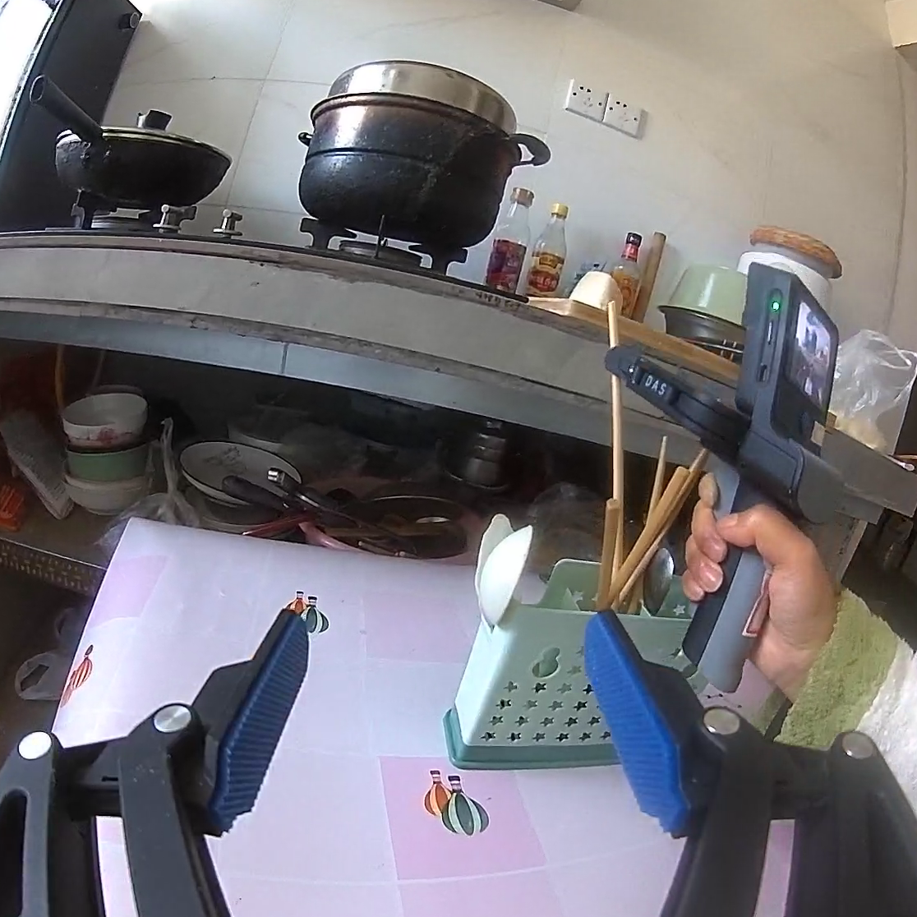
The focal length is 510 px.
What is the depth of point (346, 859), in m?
0.23
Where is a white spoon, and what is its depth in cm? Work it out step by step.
Location: (506, 567)
Endpoints: (486, 621), (513, 532)
Size in the image = √((513 − 486)² + (621 − 532)²) = 93 px
Real size ≈ 5.2 cm
Depth = focal length × real size ÷ size in the image = 510 × 5.2 ÷ 93 = 28.5 cm
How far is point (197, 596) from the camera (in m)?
0.40
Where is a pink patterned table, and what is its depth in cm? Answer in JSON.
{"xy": [406, 912], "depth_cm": 20.3}
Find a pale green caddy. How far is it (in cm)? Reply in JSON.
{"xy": [539, 698], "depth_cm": 29.7}
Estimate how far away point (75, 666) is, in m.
0.30
